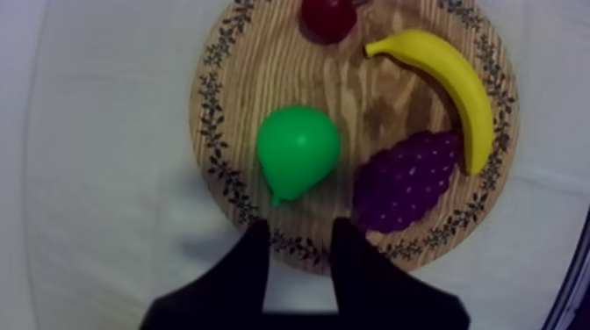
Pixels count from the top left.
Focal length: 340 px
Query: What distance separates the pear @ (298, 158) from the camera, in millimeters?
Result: 266 millimeters.
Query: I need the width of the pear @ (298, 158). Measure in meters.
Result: 0.069 meters.
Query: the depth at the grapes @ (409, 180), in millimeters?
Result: 270 millimeters.
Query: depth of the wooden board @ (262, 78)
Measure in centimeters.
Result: 31.6 centimeters.
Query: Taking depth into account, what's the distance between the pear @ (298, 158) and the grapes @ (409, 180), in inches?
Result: 3.7 inches.
